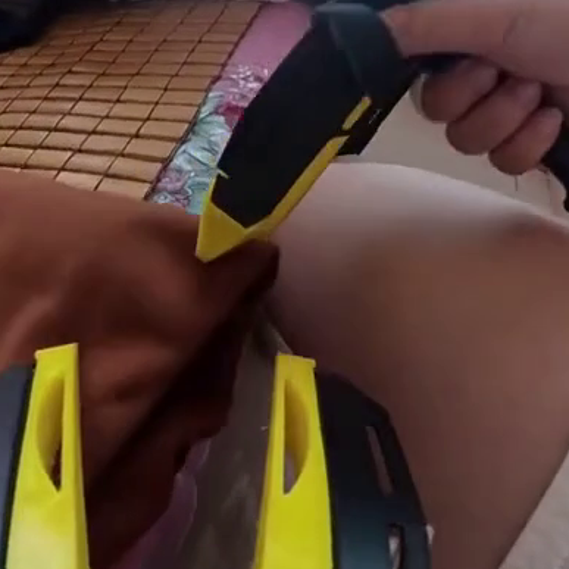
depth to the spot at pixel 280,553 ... 6.4 centimeters.
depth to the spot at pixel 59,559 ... 5.2 centimeters.
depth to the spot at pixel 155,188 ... 29.1 centimeters.
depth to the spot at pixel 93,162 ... 29.1 centimeters.
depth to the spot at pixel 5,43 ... 40.1 centimeters.
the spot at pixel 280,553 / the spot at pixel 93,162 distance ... 30.6 centimeters.
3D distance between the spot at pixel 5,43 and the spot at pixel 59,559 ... 58.9 centimeters.
